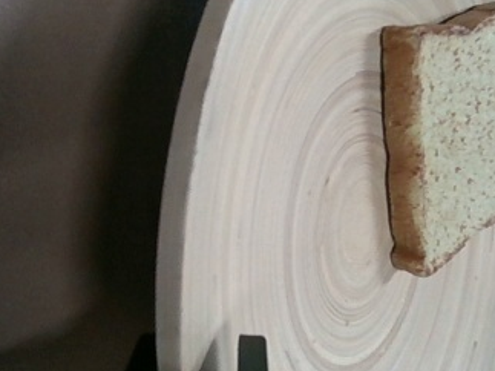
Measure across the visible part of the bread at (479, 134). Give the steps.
True size ≈ 11.1 cm
Opposite edges: (475, 8), (482, 229)
Apparent size = √((482 − 475)² + (229 − 8)²) = 221 px
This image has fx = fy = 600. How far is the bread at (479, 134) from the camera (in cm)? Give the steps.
Distance from the camera = focal length × true size / apparent size = 600 × 11.1 / 221 = 30.1 cm
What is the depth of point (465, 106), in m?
0.276
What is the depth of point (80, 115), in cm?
16.0
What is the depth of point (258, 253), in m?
0.193
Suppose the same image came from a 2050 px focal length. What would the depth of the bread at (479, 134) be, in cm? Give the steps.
Distance from the camera = focal length × true size / apparent size = 2050 × 11.1 / 221 = 103.0 cm
